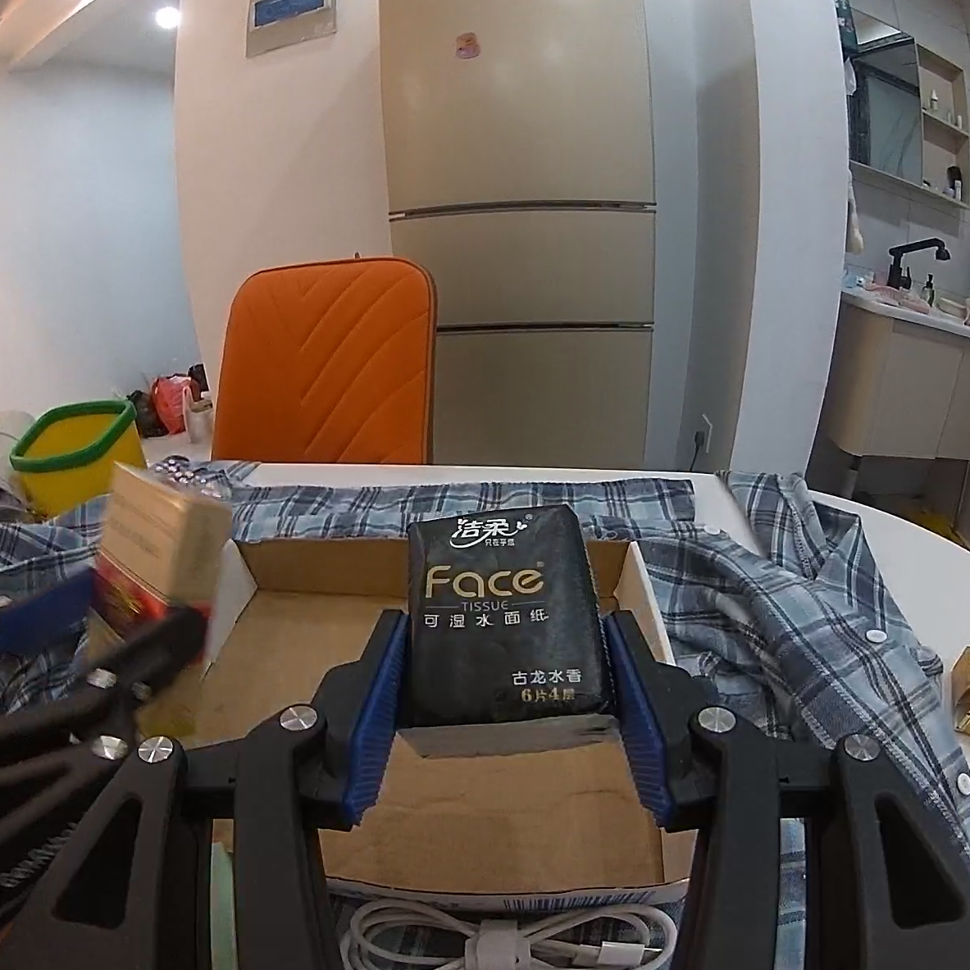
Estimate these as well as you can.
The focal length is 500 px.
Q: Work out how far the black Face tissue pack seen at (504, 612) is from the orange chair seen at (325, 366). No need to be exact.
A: Roughly 450 mm
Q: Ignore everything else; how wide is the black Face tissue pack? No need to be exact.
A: Roughly 44 mm
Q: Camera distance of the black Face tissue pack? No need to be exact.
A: Roughly 115 mm
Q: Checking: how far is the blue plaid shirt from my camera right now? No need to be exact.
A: Roughly 232 mm
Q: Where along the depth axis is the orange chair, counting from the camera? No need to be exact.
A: Roughly 492 mm
